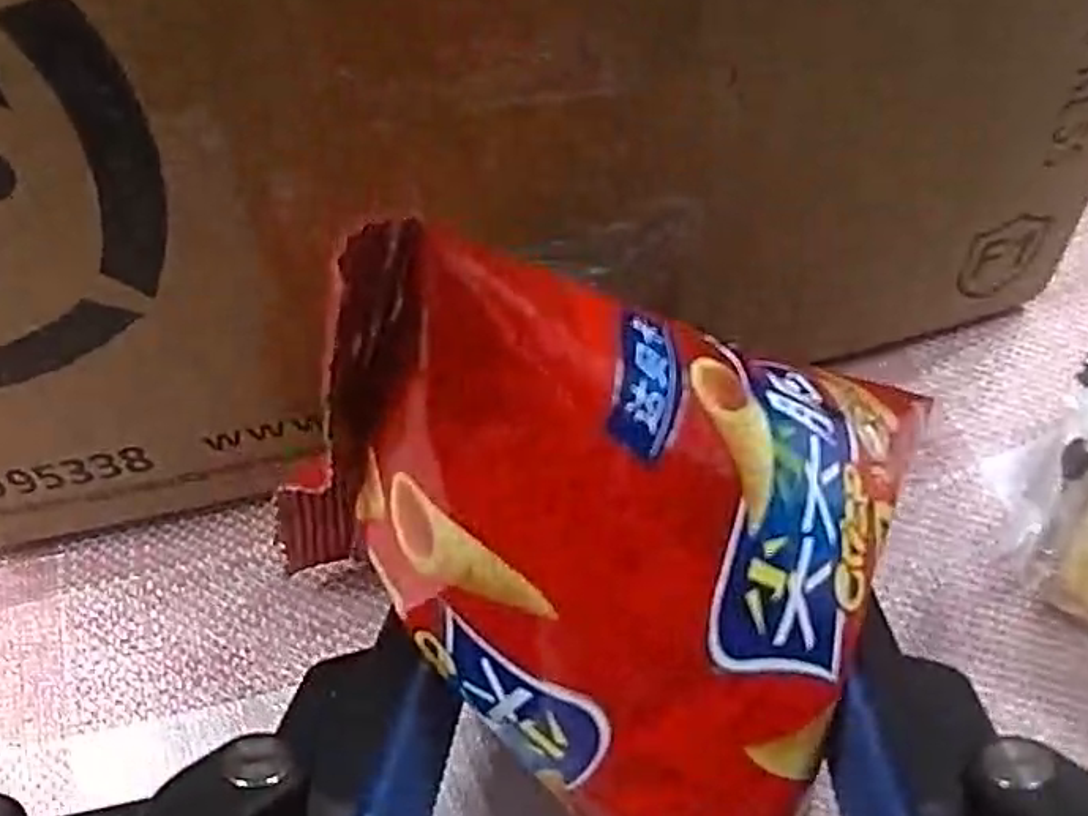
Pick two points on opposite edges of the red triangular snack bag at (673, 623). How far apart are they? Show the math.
Physical size ~ 5.4 cm
Endpoints: (356, 513), (845, 683)
Size in the image = sqrt((845 - 356)**2 + (683 - 513)**2) = 518 px
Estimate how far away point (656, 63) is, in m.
0.11
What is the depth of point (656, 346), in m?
0.10
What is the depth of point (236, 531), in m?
0.16
